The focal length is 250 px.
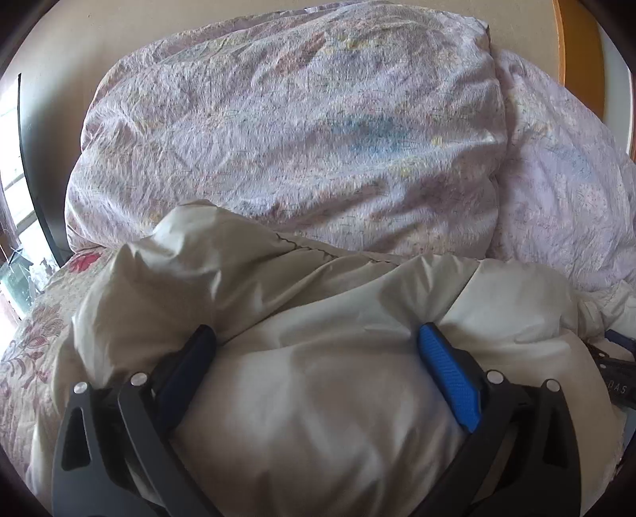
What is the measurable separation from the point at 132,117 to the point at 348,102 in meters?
0.267

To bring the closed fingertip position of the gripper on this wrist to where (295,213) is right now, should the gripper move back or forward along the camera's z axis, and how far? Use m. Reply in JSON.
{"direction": "forward", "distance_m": 0.060}

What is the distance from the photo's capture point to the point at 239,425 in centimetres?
7.5

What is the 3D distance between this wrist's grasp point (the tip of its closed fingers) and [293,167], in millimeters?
136

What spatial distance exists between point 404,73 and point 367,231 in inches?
5.94

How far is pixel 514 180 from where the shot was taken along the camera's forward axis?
19.9cm

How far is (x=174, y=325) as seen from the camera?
0.346 feet

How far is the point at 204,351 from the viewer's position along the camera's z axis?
9.9 centimetres

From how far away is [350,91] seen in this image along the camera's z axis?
0.174m

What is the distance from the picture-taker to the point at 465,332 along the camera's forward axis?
10.8cm

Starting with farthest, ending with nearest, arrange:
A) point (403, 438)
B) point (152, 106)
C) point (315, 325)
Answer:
1. point (152, 106)
2. point (315, 325)
3. point (403, 438)

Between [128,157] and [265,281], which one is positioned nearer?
[265,281]

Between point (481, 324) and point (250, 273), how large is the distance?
125 mm

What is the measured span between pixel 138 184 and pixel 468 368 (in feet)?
1.045

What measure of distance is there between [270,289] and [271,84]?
0.193 metres

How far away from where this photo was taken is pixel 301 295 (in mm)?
120

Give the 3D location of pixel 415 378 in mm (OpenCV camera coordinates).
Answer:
(44, 53, 93)

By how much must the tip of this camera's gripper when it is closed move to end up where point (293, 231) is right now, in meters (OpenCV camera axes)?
(-0.019, -0.059, 0.072)

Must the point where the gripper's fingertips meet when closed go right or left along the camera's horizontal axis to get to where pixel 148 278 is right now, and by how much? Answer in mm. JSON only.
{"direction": "left", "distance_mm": 86}

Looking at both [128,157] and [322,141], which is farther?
[128,157]

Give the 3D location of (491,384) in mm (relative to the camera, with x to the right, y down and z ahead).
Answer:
(62, 44, 62)

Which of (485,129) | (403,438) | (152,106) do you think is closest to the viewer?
(403,438)

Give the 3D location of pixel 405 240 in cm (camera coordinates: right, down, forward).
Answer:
(7.1, -1.6, 18.7)

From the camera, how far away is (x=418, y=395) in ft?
0.281

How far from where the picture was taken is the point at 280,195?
0.191 metres

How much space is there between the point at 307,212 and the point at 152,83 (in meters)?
0.260

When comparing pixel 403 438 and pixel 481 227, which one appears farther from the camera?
pixel 481 227
